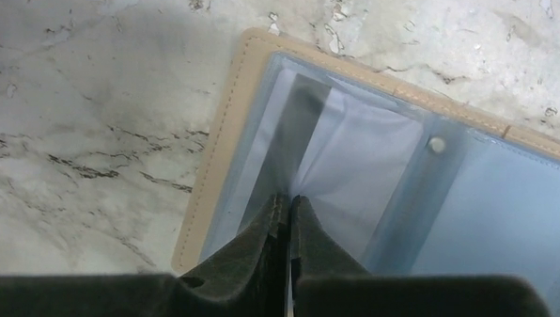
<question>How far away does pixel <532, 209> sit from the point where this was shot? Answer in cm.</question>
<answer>The depth is 14.8 cm.</answer>
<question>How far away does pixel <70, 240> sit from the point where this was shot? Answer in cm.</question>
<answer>The depth is 18.1 cm.</answer>
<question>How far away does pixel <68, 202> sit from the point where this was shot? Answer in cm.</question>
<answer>The depth is 17.7 cm.</answer>
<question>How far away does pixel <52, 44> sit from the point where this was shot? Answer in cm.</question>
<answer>The depth is 16.4 cm.</answer>
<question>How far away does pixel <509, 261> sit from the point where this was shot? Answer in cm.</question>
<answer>The depth is 15.2 cm.</answer>
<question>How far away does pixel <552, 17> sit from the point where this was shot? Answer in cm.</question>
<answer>The depth is 13.5 cm.</answer>
